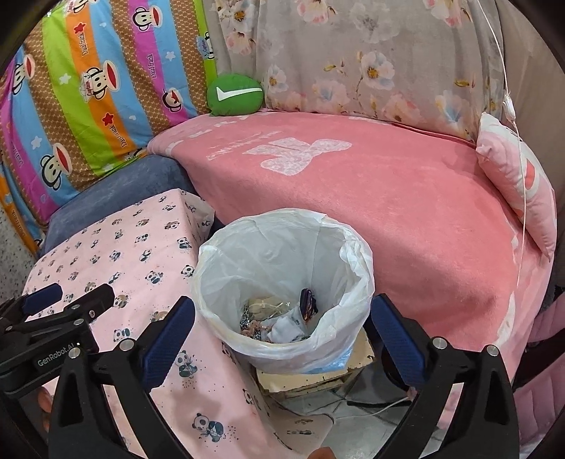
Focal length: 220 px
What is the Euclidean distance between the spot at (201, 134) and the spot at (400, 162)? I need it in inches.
roughly 30.8 inches
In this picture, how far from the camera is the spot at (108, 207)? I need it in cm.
roughly 62.9 centimeters
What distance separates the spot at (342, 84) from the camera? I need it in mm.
roughly 788 millimeters
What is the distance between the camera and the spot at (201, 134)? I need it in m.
roughly 0.824 meters
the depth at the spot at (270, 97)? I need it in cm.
roughly 110.3 centimeters
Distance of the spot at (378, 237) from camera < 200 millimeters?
no
